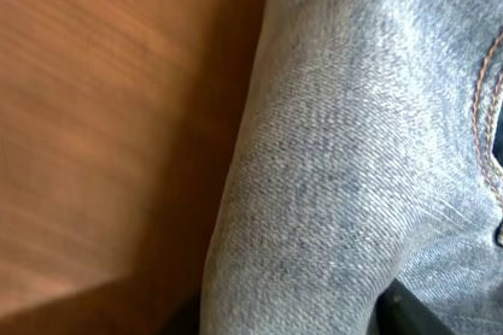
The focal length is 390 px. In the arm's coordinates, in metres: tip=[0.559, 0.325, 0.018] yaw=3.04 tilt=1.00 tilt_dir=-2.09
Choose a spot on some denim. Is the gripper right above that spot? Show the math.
Denim: pixel (454, 117)
Going straight down, the gripper lands at: (305, 291)
Gap right in the image ≈ 0.033 m
Gap up in the image ≈ 0.046 m
Image right, in the arm's axes = (cos(yaw), sin(yaw)) = (cos(3.04), sin(3.04)) = (-0.995, 0.101)
Image up, in the arm's axes = (-sin(yaw), cos(yaw)) = (-0.101, -0.995)
Move = gap right × image right + gap up × image up = 0.033 × (-0.995, 0.101) + 0.046 × (-0.101, -0.995) = (-0.037, -0.042) m
New position = tip + move = (0.559, 0.325) + (-0.037, -0.042) = (0.522, 0.283) m
Distance to move = √((-0.037)² + (-0.042)²) = 0.056 m
Lined up (within 0.02 m)? 0.056 ≥ 0.02, so no
